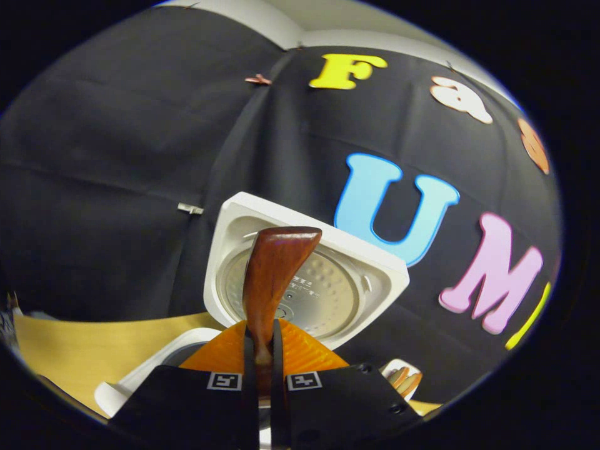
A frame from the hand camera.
What depth would a depth sensor at the camera report for the surface at x=317, y=145 in inches? Answer in a sentence.
The depth at the surface at x=317, y=145 is 22.8 inches.
What depth would a depth sensor at the camera report for the surface at x=373, y=207 in inches? Answer in a sentence.
The depth at the surface at x=373, y=207 is 20.8 inches.
What depth would a depth sensor at the camera report for the surface at x=233, y=254 in inches? Answer in a sentence.
The depth at the surface at x=233, y=254 is 8.5 inches.
What depth would a depth sensor at the camera report for the surface at x=278, y=328 in inches? Answer in a sentence.
The depth at the surface at x=278, y=328 is 4.5 inches.
What depth would a depth sensor at the camera report for the surface at x=327, y=104 in inches? Answer in a sentence.
The depth at the surface at x=327, y=104 is 22.3 inches.
